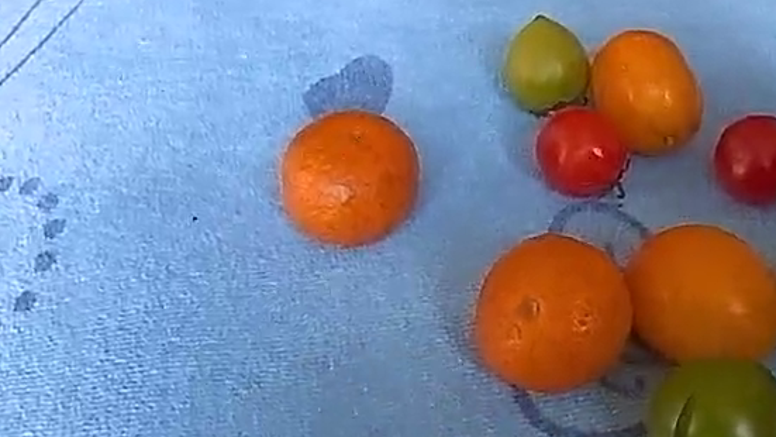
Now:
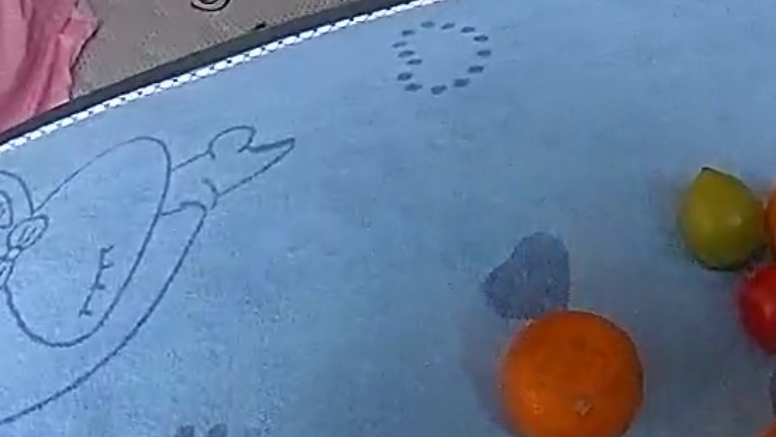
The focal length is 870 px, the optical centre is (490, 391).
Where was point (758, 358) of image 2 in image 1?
[547, 197]
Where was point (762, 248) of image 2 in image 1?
[579, 100]
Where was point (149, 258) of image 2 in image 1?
[22, 34]
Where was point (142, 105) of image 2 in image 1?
out of view
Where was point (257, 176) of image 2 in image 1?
out of view
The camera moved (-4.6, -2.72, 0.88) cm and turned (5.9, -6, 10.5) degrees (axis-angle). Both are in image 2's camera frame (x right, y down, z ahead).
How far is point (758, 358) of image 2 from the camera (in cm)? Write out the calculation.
Same point in image 1: (547, 197)
Lens distortion: too large to triangulate
Depth ~ 25.6 cm
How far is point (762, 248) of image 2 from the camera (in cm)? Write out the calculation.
Same point in image 1: (579, 100)
Lens distortion: too large to triangulate
Depth ~ 27.1 cm
